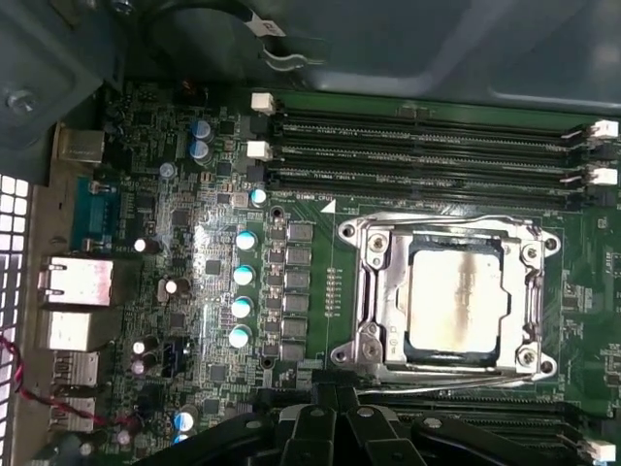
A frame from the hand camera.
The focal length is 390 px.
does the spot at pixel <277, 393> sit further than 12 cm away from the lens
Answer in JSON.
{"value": true}

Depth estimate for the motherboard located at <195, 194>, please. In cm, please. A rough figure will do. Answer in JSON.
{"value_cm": 17}

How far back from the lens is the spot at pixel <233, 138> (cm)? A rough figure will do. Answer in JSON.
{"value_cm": 18}

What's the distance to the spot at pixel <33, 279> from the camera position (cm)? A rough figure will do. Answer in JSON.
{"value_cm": 14}

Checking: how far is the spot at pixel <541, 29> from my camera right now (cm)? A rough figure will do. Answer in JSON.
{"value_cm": 13}

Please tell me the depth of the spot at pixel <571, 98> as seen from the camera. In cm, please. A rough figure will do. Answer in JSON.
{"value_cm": 17}

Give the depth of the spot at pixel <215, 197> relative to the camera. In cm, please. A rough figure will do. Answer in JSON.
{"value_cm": 17}

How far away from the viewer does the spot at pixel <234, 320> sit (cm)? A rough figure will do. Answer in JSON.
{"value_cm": 17}

